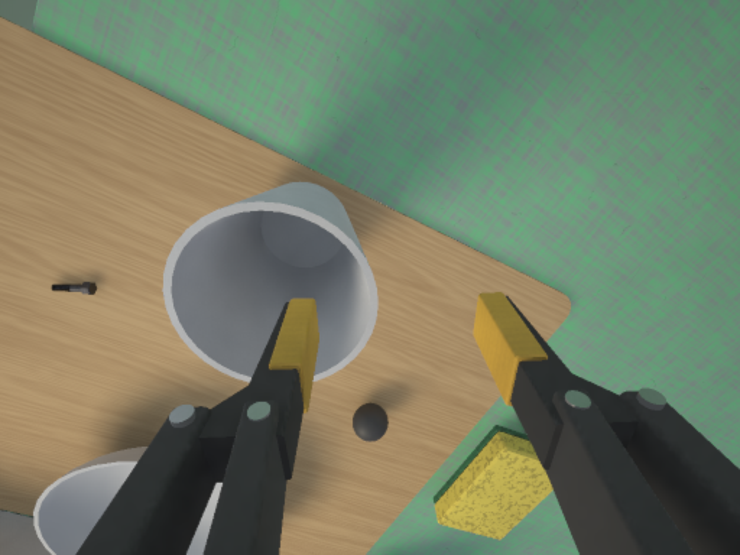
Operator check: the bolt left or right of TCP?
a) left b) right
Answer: a
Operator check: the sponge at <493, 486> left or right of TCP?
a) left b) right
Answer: b
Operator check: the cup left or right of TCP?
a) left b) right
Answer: a
